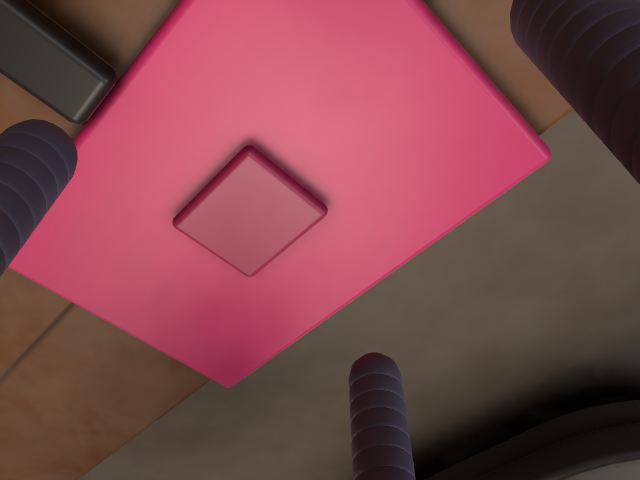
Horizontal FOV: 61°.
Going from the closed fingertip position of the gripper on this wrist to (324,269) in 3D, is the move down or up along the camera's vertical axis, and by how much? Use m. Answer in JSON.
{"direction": "down", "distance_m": 0.030}

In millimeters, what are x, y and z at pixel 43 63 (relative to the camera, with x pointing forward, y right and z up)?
(245, -126, 80)

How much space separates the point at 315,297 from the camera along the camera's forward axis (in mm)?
347

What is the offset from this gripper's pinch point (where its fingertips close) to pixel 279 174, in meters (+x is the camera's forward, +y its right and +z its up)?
(0.142, -0.021, 0.023)

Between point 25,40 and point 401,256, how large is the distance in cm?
22.3

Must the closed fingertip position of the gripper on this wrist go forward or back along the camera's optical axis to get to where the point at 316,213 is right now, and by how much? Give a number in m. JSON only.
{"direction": "forward", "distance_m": 0.155}

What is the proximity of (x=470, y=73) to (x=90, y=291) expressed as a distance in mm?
261

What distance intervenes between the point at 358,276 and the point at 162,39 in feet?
0.571

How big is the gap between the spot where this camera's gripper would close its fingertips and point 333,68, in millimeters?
135

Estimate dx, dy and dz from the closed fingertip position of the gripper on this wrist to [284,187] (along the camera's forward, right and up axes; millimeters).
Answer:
(145, -18, 17)

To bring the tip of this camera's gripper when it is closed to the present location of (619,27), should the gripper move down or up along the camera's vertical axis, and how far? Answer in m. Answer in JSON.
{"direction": "up", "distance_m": 0.018}

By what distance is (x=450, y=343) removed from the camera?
0.471 metres

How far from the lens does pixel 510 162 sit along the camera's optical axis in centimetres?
28.6

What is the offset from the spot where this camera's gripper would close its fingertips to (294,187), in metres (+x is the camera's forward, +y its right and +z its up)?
(0.147, -0.013, 0.017)

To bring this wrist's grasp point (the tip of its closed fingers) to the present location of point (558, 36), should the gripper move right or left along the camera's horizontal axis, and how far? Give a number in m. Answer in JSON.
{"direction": "right", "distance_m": 0.038}

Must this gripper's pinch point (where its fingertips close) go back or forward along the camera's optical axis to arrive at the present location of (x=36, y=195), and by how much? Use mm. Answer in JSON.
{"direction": "back", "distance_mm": 32}

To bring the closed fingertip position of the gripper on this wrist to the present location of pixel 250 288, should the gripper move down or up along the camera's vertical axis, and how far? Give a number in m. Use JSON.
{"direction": "down", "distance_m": 0.042}

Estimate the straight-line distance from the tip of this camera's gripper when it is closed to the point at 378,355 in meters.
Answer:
0.060

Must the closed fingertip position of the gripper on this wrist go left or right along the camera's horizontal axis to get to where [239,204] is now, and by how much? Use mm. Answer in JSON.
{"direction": "left", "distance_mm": 43}

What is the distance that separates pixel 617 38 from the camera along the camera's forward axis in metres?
0.072
